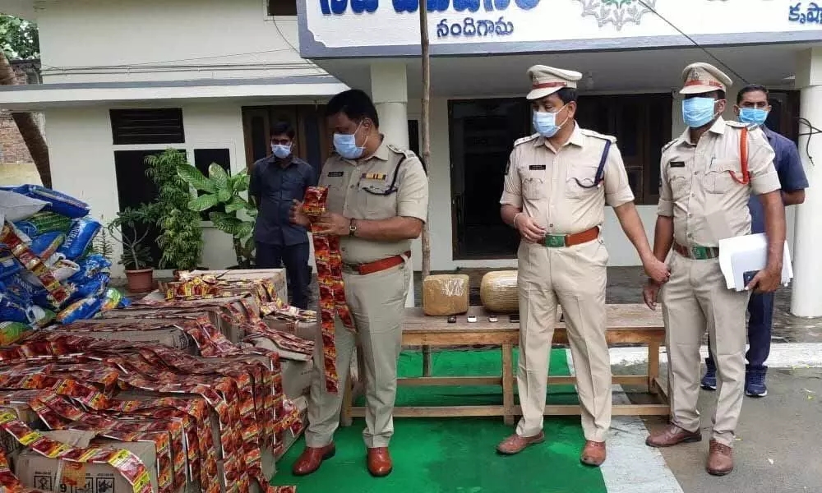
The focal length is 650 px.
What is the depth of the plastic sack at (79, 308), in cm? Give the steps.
Endpoints: (56, 316), (102, 304)
Physical size ≈ 25.7 cm
Apparent size = √((102 − 56)² + (316 − 304)²) = 48 px
Distance from the camera = focal length × physical size / apparent size = 650 × 25.7 / 48 = 348.0 cm
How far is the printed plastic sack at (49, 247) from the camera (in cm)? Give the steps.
Endpoints: (35, 255), (62, 232)
Physical size ≈ 17.7 cm
Apparent size = √((62 − 35)² + (255 − 232)²) = 35 px
Distance from the camera = focal length × physical size / apparent size = 650 × 17.7 / 35 = 328.7 cm
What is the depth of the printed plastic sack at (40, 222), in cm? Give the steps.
Endpoints: (17, 228), (71, 219)
Physical size ≈ 27.2 cm
Apparent size = √((71 − 17)² + (228 − 219)²) = 55 px
Distance from the camera = focal length × physical size / apparent size = 650 × 27.2 / 55 = 321.5 cm
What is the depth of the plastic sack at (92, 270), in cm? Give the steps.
Endpoints: (67, 280), (111, 263)
Physical size ≈ 26.1 cm
Apparent size = √((111 − 67)² + (280 − 263)²) = 47 px
Distance from the camera = focal length × physical size / apparent size = 650 × 26.1 / 47 = 361.0 cm
